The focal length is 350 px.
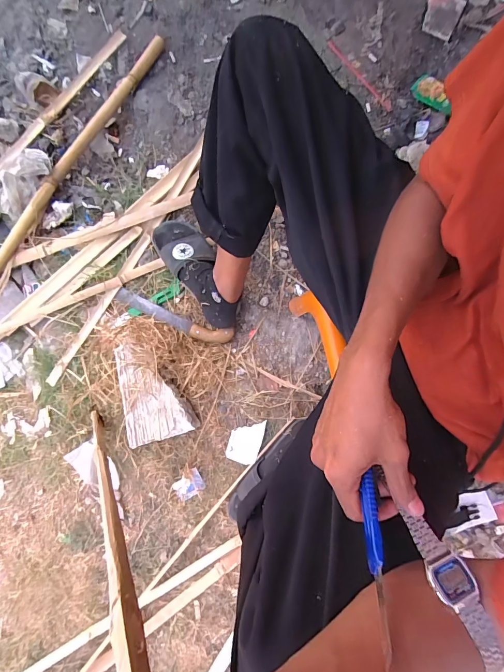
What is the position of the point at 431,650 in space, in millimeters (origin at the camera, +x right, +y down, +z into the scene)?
(126, 221, 243)

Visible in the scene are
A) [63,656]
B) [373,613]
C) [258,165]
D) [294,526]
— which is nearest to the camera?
[373,613]

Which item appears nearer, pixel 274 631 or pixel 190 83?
pixel 274 631

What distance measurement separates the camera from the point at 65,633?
0.699 meters

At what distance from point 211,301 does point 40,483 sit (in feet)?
1.798

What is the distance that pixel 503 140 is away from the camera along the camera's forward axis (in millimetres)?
226

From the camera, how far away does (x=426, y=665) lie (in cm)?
23.5

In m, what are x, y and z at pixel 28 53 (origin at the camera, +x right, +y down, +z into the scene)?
(-0.600, -0.758, 0.926)

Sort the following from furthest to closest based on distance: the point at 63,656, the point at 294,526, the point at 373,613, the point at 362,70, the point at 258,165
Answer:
1. the point at 362,70
2. the point at 63,656
3. the point at 258,165
4. the point at 294,526
5. the point at 373,613

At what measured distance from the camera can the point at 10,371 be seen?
0.793m

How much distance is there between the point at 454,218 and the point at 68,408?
0.784 meters

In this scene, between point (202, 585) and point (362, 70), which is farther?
point (362, 70)

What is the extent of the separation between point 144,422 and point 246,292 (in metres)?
0.356

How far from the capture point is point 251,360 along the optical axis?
0.764 m

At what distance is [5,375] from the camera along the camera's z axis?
0.792m

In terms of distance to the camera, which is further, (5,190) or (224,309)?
(5,190)

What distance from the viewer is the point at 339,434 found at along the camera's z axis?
10.95 inches

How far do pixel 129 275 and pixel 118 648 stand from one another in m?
0.697

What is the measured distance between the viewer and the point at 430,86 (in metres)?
0.840

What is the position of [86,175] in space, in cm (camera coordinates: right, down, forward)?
(-41.1, -39.9, 85.8)

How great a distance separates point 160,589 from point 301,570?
556 millimetres

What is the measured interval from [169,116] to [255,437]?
791 mm

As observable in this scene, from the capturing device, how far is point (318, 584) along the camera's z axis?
29.5cm
